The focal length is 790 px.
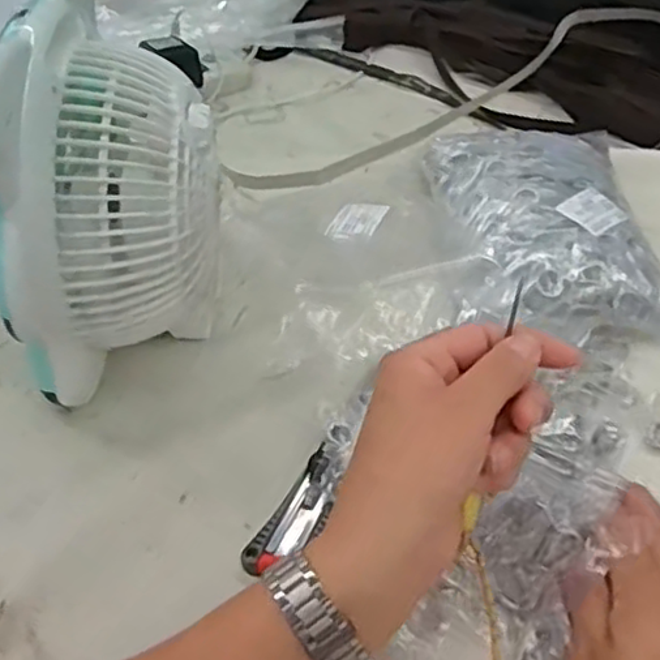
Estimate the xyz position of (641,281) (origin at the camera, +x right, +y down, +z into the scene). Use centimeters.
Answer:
(23.1, -3.8, 62.0)

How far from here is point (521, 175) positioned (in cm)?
68.4

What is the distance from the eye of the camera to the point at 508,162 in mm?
698

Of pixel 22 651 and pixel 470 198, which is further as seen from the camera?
pixel 470 198

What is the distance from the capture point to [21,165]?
414 mm

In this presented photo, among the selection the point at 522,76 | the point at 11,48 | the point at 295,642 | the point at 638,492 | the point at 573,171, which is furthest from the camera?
the point at 522,76

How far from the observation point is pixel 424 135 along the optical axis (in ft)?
2.63

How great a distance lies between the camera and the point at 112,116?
0.45m

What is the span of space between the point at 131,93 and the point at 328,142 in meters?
0.39

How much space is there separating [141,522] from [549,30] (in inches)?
30.67

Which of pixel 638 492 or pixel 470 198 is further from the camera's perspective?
pixel 470 198

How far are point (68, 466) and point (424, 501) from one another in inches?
10.17

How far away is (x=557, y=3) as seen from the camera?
101.6cm

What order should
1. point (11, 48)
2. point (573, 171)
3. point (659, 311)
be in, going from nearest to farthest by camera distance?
point (11, 48), point (659, 311), point (573, 171)

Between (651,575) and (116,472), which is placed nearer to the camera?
(651,575)

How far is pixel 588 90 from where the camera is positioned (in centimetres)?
90.4

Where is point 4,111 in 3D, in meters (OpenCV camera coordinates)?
(-0.174, -0.117, 0.399)

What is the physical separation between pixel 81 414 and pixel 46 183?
0.651 feet

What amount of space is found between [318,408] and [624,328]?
0.830 ft

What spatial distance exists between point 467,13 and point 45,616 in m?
0.87

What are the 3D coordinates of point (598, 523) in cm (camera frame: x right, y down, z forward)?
(14.0, 10.2, 44.0)

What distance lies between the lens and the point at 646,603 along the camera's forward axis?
16.05 inches

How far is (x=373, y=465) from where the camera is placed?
365 millimetres
